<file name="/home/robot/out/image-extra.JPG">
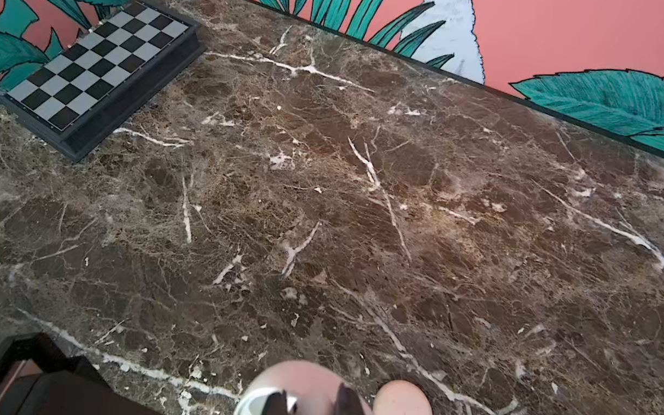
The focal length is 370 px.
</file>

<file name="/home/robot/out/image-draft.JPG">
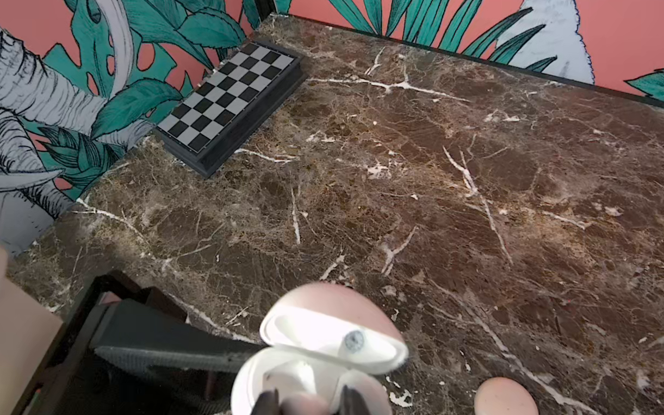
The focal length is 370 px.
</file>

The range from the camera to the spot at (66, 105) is 543 mm.
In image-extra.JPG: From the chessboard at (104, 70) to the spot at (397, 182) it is 407 mm.
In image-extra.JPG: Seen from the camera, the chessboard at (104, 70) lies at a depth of 462 mm.
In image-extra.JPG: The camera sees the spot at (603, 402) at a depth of 347 mm.
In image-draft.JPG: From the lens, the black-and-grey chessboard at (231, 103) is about 571 mm away.
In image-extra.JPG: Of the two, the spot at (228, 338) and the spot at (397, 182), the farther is the spot at (397, 182).
